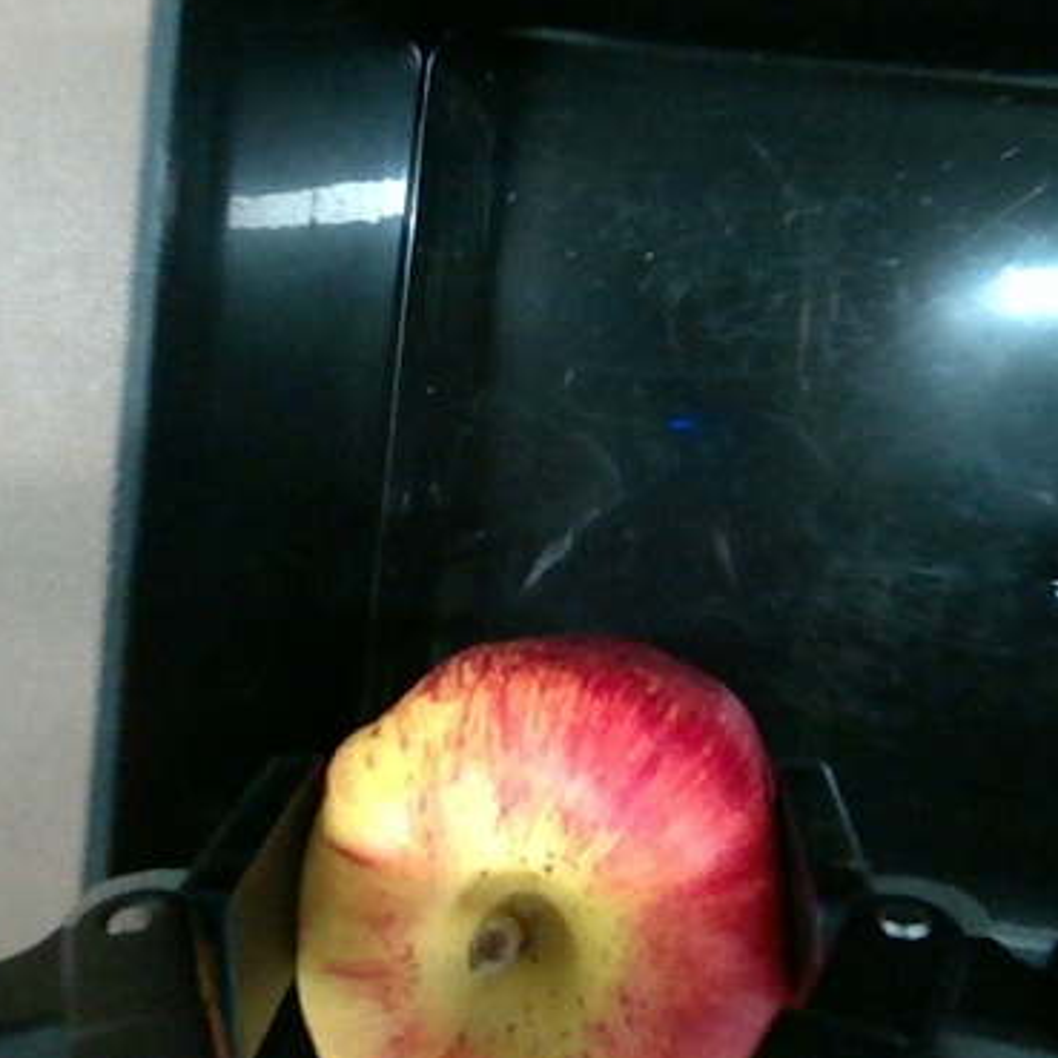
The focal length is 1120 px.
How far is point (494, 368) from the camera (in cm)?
24.2
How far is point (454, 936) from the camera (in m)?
0.133
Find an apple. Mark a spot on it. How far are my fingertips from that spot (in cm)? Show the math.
Where the fingertips would meet: at (550, 868), depth ≈ 16.4 cm
Apple: at (540, 881), depth ≈ 13.2 cm
Forward = object depth - fingertip depth = 13.2 - 16.4 = -3.2 cm
Right of the fingertips ≈ 0.1 cm
Down from the fingertips ≈ -1.1 cm
Distance = √(forward² + right² + down²) = √((-3.2)² + 0.1² + (-1.1)²) = 3.4 cm
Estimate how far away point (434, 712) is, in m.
0.138
